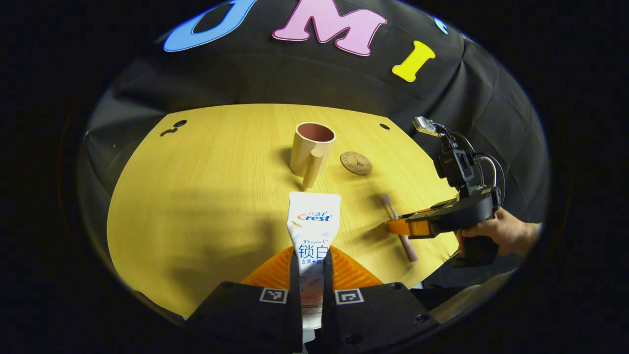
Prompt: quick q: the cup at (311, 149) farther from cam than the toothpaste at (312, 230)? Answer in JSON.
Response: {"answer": true}

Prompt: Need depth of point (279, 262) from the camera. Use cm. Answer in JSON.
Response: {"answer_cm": 10.8}

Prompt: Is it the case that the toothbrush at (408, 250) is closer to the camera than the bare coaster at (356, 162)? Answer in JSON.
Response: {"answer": true}

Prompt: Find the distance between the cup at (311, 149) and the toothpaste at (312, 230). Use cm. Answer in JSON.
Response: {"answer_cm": 17.4}

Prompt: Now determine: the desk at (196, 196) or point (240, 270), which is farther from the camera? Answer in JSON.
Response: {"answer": "desk at (196, 196)"}

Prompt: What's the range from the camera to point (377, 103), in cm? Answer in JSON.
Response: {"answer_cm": 63.0}

